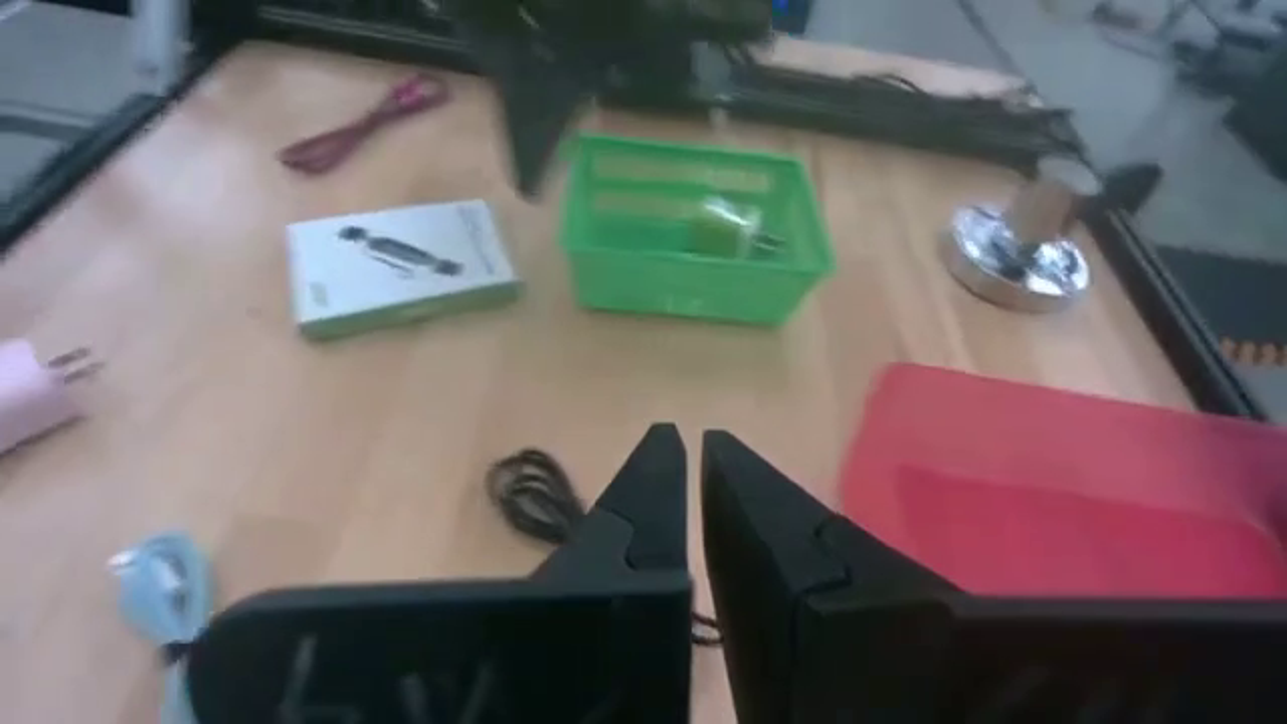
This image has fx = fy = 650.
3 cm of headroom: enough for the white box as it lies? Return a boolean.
true
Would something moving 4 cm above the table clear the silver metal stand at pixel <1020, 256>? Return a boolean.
false
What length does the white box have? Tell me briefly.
Probably 11.7 cm.
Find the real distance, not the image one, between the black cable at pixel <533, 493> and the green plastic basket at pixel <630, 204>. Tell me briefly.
The distance is about 21.8 cm.
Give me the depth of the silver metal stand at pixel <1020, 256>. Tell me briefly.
It's roughly 45.0 cm from the lens.
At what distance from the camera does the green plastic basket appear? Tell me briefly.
Close to 43.9 cm.
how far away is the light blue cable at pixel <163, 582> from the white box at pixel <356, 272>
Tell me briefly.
It's about 18.0 cm.
